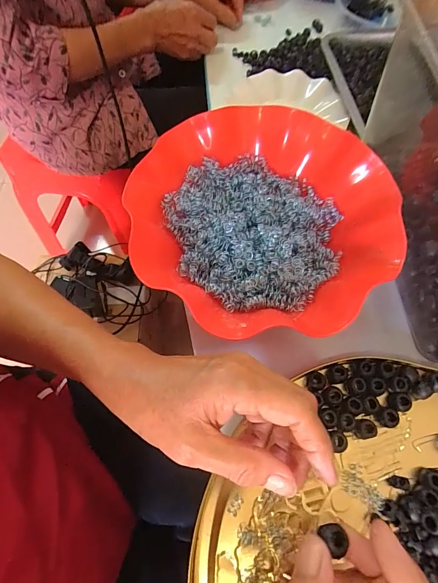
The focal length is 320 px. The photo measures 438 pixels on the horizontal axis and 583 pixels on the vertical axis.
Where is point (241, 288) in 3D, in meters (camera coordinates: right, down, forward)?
(0.019, -0.002, 0.267)

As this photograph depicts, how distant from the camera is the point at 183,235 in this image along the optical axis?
0.30 meters

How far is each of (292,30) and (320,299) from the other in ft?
2.00

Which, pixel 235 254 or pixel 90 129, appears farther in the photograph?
pixel 90 129

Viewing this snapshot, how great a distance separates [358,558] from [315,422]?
7.2cm

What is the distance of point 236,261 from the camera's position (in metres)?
0.27

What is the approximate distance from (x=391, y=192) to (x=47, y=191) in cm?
78.3

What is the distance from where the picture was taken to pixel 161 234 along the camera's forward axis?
11.46 inches

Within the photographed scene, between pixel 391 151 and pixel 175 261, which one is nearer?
pixel 175 261

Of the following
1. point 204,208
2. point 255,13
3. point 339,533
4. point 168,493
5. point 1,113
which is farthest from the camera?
point 255,13

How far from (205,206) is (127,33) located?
40.7cm

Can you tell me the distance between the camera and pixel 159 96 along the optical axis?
65.8cm

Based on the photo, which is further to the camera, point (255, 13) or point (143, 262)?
point (255, 13)

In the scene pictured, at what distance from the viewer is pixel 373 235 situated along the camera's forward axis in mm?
269

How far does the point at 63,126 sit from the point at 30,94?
0.07 meters

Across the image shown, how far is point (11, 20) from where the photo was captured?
0.42 meters

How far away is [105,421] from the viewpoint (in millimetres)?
353

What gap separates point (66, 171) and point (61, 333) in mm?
540

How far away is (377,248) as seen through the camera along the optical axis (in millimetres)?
260

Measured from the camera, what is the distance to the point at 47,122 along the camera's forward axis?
1.848 feet

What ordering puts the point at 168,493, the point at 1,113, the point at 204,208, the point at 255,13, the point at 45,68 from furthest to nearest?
the point at 255,13 → the point at 1,113 → the point at 45,68 → the point at 168,493 → the point at 204,208

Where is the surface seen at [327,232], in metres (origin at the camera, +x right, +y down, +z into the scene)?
(0.108, -0.058, 0.314)

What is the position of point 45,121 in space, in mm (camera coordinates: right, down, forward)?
(-309, -303, 562)
